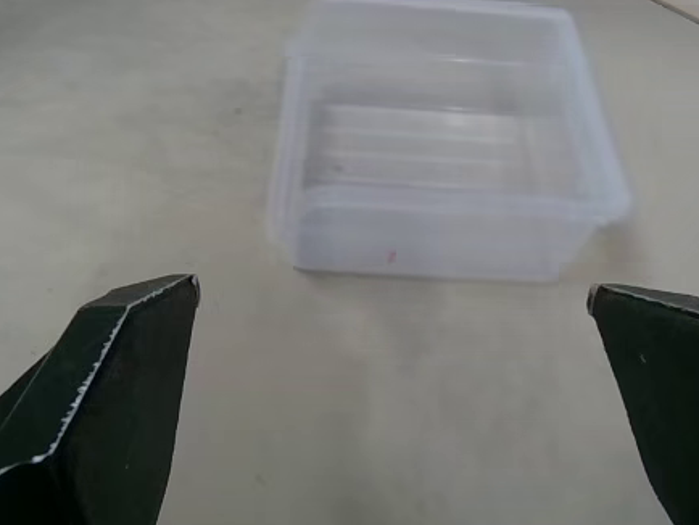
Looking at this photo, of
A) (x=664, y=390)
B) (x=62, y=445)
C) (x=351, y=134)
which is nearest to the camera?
(x=62, y=445)

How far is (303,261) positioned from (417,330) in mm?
45

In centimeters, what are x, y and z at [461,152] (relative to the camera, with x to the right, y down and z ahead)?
(4.4, -4.4, 25.1)

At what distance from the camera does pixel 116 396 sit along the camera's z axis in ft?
0.23

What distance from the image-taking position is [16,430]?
60 millimetres

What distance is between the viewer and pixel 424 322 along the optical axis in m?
0.20

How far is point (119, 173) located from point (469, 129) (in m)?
0.14

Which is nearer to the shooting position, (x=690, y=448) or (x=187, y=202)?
(x=690, y=448)

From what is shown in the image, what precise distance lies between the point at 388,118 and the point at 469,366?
113 mm

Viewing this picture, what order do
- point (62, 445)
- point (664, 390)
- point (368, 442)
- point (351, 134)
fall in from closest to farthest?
point (62, 445) → point (664, 390) → point (368, 442) → point (351, 134)

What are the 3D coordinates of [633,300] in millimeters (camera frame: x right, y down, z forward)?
(41, 5, 92)

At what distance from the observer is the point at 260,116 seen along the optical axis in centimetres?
25.3

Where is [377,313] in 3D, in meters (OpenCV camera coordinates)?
(0.009, 0.016, 0.203)

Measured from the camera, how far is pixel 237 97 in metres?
0.26

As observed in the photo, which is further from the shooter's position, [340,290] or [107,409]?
[340,290]

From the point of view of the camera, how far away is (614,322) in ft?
0.32

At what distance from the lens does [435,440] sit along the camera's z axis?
178mm

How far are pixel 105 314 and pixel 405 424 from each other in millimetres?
121

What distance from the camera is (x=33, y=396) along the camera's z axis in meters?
0.06

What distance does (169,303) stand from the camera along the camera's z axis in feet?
0.29

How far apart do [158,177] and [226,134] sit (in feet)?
0.11

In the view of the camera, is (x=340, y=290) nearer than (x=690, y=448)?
No

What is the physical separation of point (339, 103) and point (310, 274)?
0.283 feet
